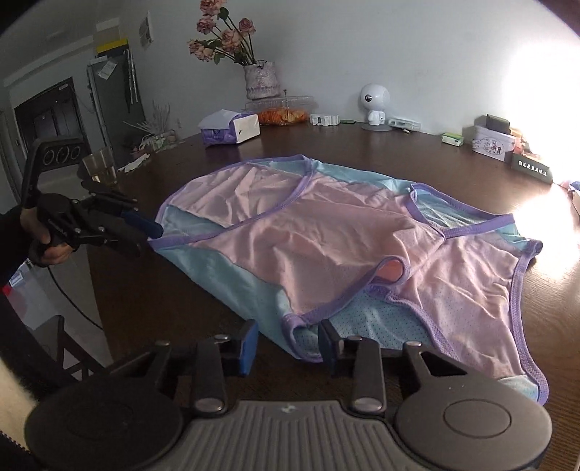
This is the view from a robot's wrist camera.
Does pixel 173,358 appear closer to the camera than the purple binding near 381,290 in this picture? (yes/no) Yes.
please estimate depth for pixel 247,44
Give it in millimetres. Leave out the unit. 750
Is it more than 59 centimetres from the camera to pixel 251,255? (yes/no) No.
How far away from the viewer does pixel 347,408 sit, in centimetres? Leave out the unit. 5.6
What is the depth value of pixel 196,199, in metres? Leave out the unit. 0.388
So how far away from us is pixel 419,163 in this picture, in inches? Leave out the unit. 16.5
